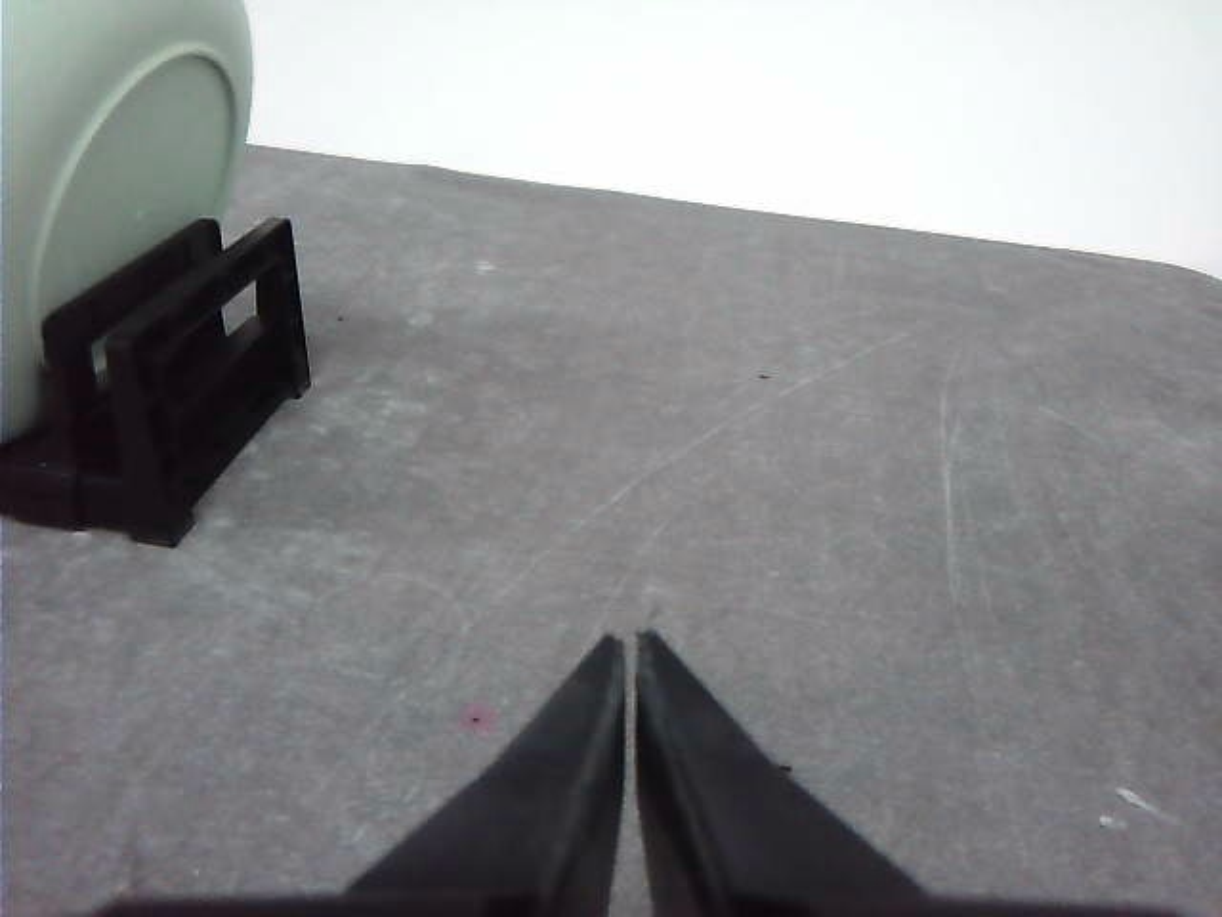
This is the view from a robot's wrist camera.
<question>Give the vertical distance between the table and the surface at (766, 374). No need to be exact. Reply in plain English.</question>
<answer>It's 0 centimeters up.</answer>
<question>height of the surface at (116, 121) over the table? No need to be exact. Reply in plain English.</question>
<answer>It's 13 centimeters up.</answer>
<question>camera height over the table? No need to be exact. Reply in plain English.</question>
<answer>It's 21 centimeters up.</answer>
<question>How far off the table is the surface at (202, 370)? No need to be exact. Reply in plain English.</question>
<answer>It's 5 centimeters up.</answer>
